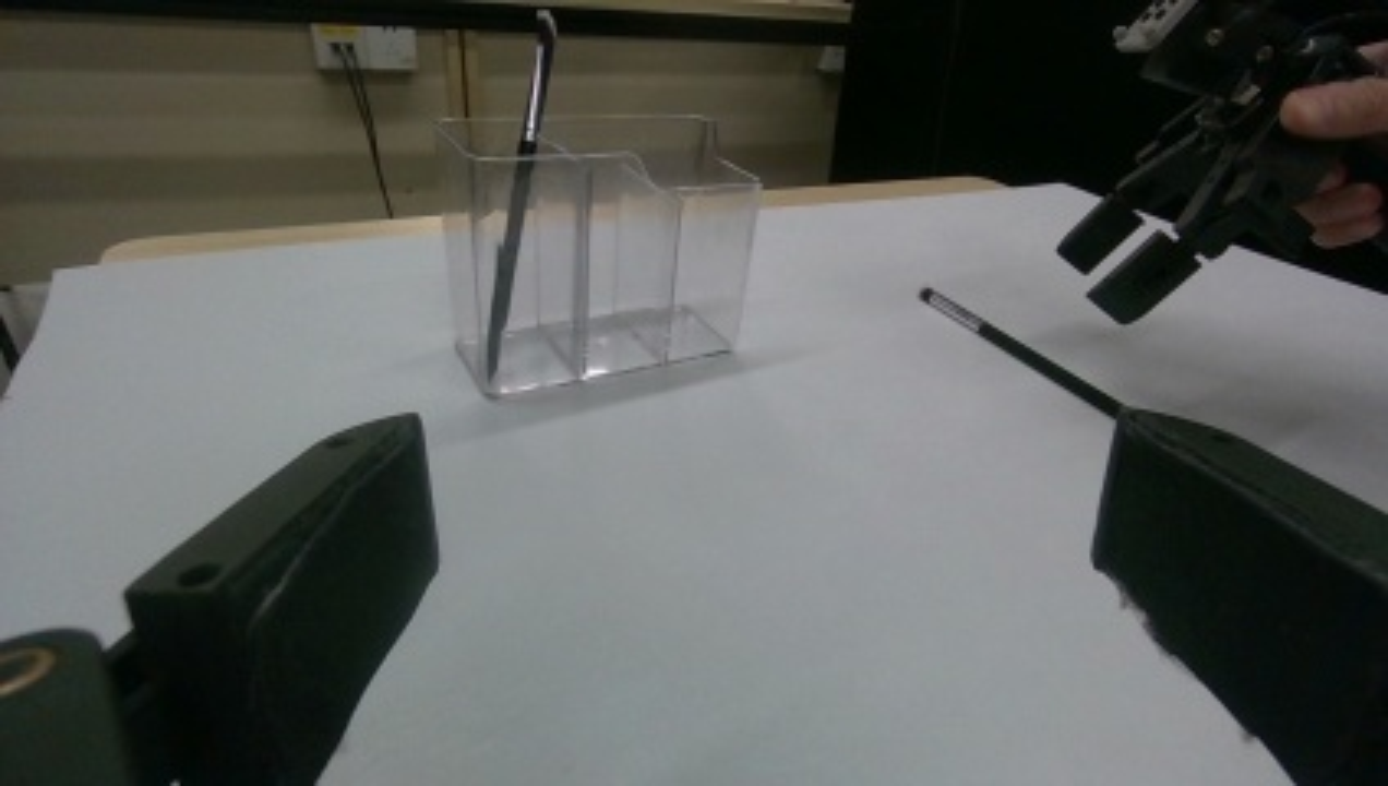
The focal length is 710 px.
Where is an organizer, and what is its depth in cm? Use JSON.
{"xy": [639, 214], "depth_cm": 28.5}
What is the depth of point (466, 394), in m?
0.301
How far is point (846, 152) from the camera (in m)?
1.532
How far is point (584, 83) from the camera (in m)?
1.544
